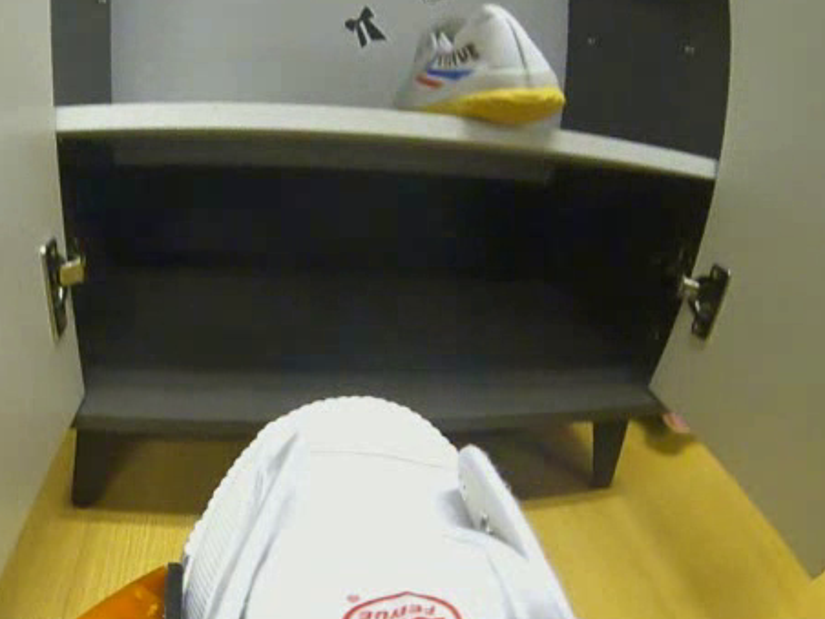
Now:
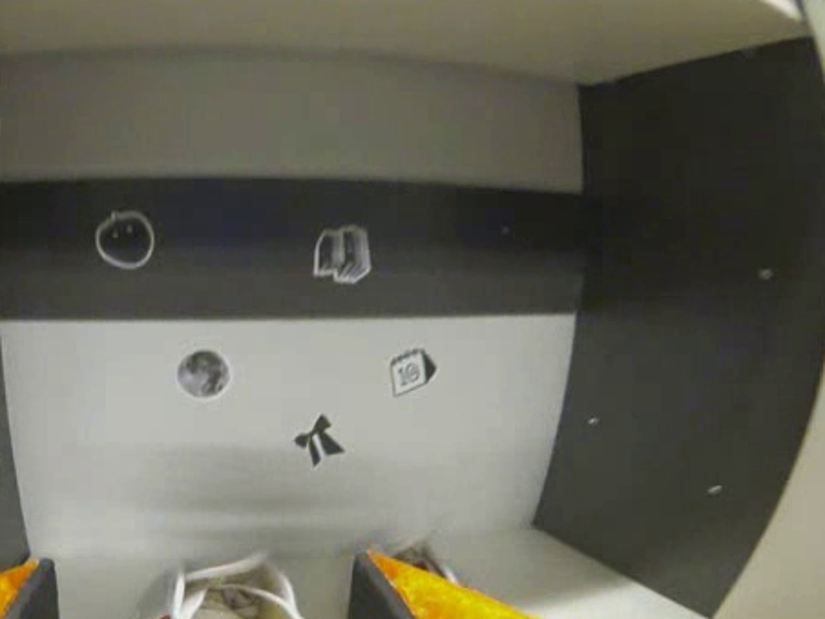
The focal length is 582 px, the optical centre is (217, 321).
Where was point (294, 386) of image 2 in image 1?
out of view
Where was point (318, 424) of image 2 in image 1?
[363, 14]
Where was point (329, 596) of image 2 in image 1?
hidden
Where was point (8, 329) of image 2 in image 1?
out of view
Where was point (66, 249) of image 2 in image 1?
out of view
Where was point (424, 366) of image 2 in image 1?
out of view
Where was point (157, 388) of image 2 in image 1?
out of view
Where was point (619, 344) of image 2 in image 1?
out of view
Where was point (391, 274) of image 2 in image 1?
out of view
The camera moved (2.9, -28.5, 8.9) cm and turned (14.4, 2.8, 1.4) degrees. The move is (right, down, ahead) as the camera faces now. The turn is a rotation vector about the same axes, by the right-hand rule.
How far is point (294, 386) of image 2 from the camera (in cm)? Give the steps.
Same point in image 1: out of view, so can't triangulate
Depth ≈ 45.1 cm
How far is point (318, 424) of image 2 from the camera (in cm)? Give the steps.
Same point in image 1: (363, 14)
Lens distortion: too large to triangulate
Depth ≈ 46.0 cm
